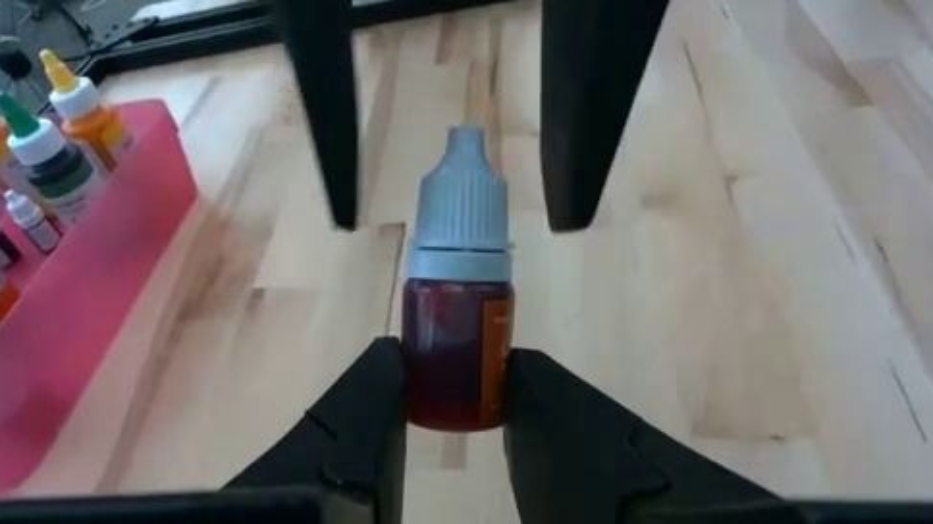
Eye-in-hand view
The longest visible dimension of the small red bottle at pixel 457,289 is 4.9 cm.
A gripper closing on the small red bottle at pixel 457,289 needs an opening of about 1.6 cm.
From the small red bottle at pixel 457,289 to the green-tipped bottle at pixel 58,168 it is 34.5 cm.
